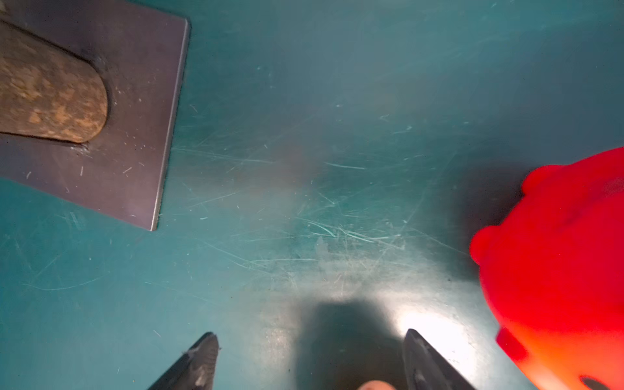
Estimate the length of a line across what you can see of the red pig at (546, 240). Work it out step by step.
True span ≈ 10.0 cm
Edges: (546, 166), (546, 370)
Apparent span = 370 - 166 = 204 px
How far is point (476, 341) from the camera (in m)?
0.16
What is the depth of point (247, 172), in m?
0.16
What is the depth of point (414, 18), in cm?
13.7
